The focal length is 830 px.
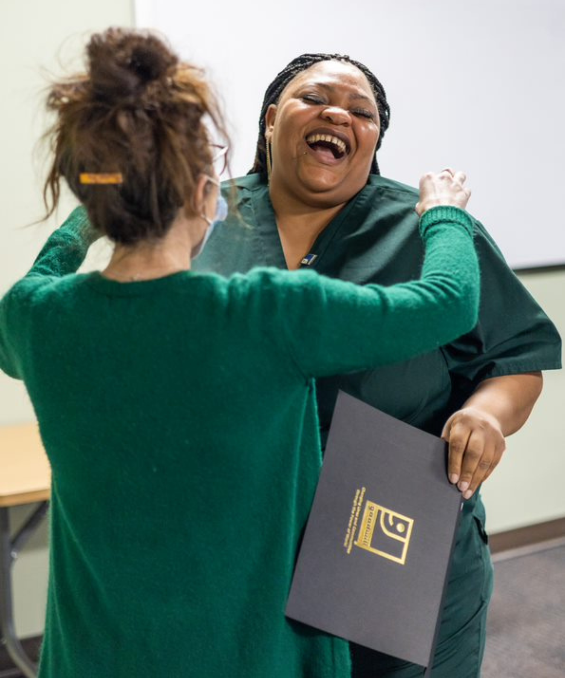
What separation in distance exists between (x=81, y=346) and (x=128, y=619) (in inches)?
11.0

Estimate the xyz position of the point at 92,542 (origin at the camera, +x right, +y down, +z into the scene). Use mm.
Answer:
(-189, 203, 831)

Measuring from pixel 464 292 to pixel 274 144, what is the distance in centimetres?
51

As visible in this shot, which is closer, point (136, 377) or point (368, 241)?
point (136, 377)

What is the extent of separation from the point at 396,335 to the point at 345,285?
7cm

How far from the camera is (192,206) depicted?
0.79 meters

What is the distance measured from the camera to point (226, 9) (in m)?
2.26

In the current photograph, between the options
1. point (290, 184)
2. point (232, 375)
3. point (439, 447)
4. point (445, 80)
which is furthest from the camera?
point (445, 80)

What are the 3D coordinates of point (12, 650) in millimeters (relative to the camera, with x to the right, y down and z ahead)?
(-705, 814, 2180)

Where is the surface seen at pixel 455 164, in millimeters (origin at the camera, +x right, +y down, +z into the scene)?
(564, -569, 2729)

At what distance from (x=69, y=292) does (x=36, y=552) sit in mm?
1880

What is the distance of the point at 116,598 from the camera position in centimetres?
83

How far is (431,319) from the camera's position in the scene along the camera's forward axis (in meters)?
0.78

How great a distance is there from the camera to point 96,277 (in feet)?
2.59

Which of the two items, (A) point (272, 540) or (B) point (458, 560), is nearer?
(A) point (272, 540)

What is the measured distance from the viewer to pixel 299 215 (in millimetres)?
1227

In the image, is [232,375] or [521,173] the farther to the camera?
[521,173]

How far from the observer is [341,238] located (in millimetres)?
1182

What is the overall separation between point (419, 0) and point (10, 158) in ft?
4.29

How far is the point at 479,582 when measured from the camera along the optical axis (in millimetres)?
1182

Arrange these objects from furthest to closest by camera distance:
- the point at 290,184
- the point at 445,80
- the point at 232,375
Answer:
1. the point at 445,80
2. the point at 290,184
3. the point at 232,375

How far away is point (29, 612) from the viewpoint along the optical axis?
2488mm

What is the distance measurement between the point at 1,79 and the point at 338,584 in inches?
69.5
